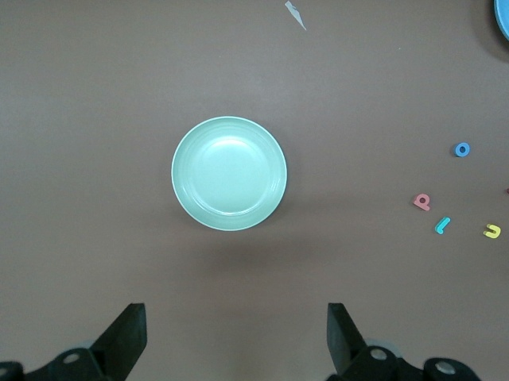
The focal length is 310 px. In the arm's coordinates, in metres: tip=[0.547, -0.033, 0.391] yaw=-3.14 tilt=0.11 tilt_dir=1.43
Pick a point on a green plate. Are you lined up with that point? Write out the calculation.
Green plate: pixel (228, 166)
Spot straight below the gripper: (254, 185)
Error right in the picture ~ -0.045 m
Error up in the picture ~ 0.034 m
Picture right, in the arm's axes = (cos(yaw), sin(yaw)) = (cos(-3.14), sin(-3.14)) = (-1.000, -0.002)
Picture up, in the arm's axes = (-sin(yaw), cos(yaw)) = (0.002, -1.000)
Move = error right * picture right + error up * picture up = -0.045 * (-1.000, -0.002) + 0.034 * (0.002, -1.000) = (0.045, -0.034) m
Target = tip + move = (0.547, -0.033) + (0.045, -0.034) = (0.592, -0.067) m
Length of the move = sqrt(0.045**2 + (-0.034)**2) = 0.056 m
Lined up (within 0.02 m)? 0.056 >= 0.02, so no
